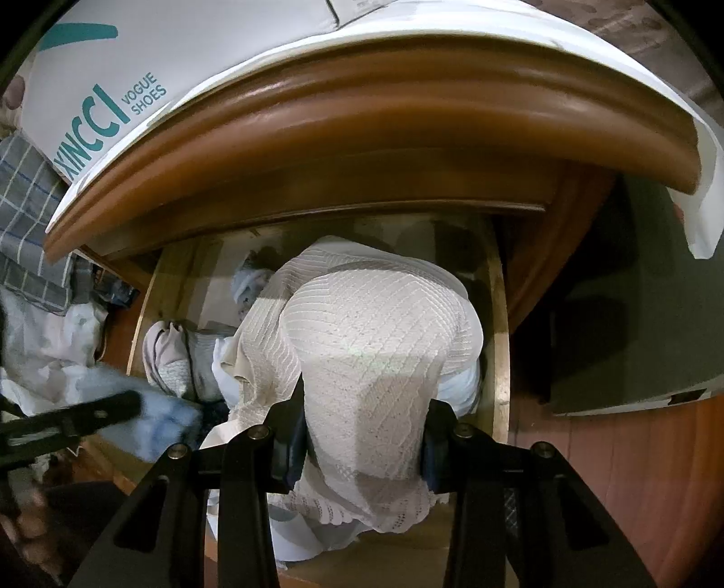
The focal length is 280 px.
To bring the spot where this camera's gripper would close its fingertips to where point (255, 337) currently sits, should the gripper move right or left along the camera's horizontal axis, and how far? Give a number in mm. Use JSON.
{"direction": "left", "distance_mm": 58}

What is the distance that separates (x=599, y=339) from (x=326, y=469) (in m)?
0.29

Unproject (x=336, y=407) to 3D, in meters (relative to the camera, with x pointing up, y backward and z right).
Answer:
(-0.034, -0.091, -0.008)

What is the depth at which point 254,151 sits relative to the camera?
0.207 ft

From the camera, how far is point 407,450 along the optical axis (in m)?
0.08

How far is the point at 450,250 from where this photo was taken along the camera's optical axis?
266 mm

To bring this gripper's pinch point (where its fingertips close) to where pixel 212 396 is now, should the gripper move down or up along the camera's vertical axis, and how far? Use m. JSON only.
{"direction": "down", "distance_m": 0.053}

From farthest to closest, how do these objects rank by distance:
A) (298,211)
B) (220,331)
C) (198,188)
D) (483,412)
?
(220,331), (483,412), (298,211), (198,188)

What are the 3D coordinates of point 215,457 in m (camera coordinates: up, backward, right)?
(-0.046, -0.069, -0.045)

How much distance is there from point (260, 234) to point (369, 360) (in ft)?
0.95

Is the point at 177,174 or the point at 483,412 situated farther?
the point at 483,412

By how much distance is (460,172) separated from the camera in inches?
3.89

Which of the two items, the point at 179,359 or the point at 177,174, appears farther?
the point at 179,359

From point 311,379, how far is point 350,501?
4.8 cm

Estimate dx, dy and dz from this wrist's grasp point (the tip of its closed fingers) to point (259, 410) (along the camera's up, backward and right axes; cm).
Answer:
(-1.6, -0.1, -5.3)

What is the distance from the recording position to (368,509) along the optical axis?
8.1cm

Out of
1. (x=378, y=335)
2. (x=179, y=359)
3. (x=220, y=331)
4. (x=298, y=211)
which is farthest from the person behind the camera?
(x=220, y=331)

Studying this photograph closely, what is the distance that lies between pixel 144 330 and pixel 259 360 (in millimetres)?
230

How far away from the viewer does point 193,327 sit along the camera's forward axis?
1.012 ft

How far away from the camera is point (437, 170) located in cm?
10.0

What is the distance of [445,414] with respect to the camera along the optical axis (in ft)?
0.30

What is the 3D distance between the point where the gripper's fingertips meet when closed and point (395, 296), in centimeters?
4.7

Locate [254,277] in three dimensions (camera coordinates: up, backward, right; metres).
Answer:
(0.030, -0.266, -0.107)

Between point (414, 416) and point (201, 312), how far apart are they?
31.8cm

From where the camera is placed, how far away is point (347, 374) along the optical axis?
96mm

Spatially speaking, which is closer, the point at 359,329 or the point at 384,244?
the point at 359,329

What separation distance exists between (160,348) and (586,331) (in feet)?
1.49
